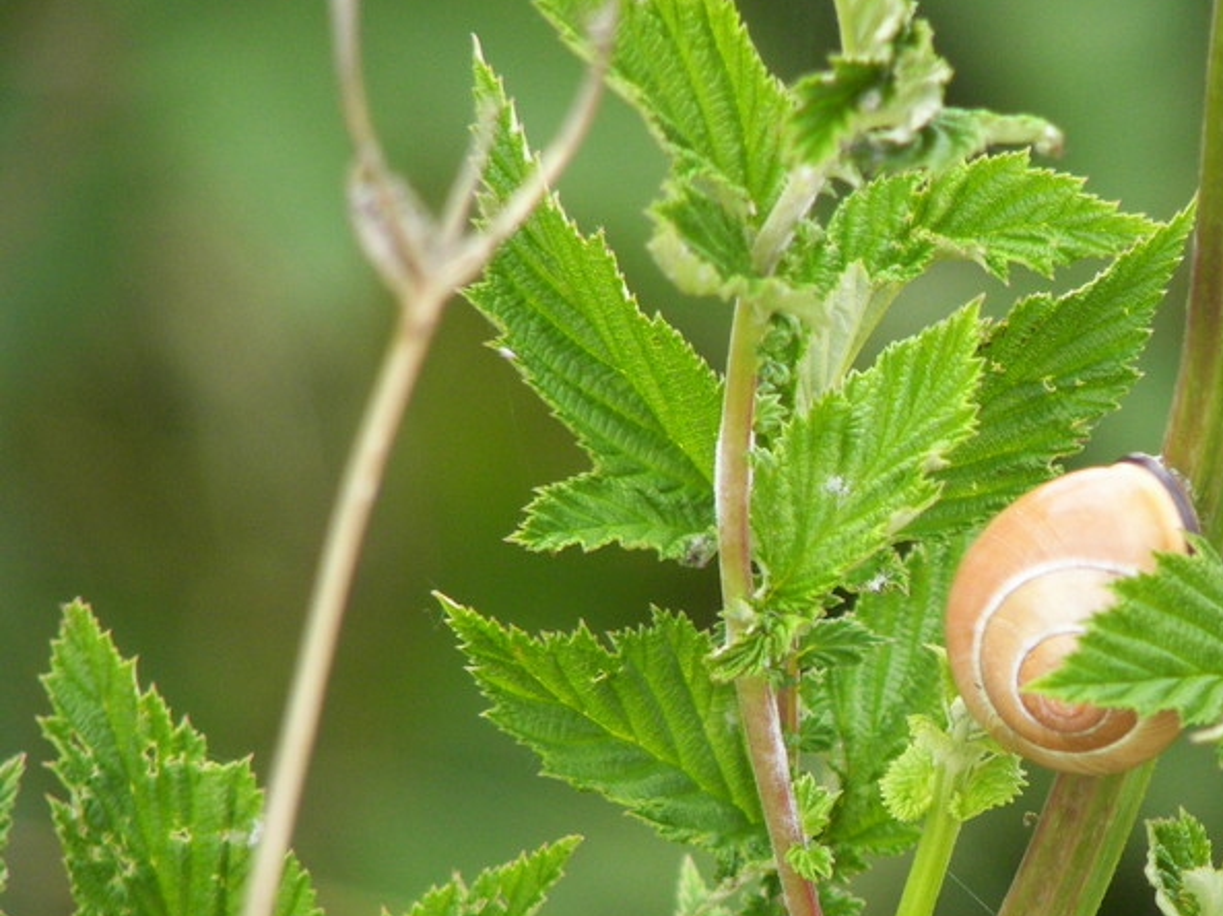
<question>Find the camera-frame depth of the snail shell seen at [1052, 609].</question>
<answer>Approximately 20.9 cm.</answer>
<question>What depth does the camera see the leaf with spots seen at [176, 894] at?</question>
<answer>Approximately 22.3 cm.</answer>
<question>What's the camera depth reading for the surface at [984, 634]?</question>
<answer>Approximately 21.1 cm.</answer>
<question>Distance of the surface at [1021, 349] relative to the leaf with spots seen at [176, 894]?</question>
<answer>Approximately 7.3 cm.</answer>
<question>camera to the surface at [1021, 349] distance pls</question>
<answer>Approximately 22.0 cm.</answer>
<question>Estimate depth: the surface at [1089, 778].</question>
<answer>Approximately 21.2 cm.</answer>
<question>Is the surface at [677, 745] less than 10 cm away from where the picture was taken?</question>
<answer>No.</answer>
